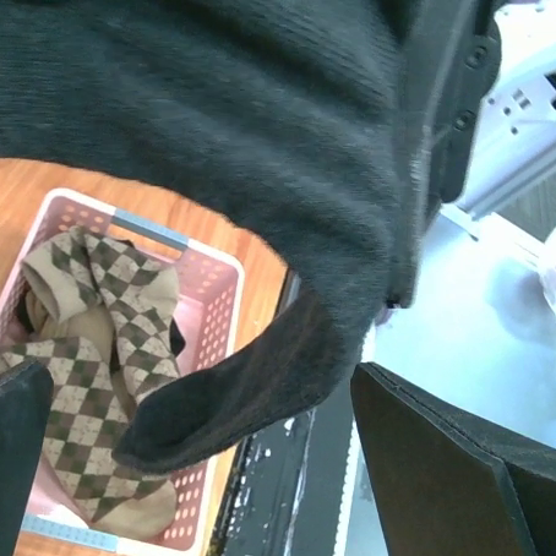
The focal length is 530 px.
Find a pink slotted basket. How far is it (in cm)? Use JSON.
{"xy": [211, 272], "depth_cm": 56.1}
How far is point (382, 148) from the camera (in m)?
0.11
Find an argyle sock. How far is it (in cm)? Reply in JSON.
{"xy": [124, 499], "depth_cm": 45.5}
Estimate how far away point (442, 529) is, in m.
0.09
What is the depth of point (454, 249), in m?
0.87
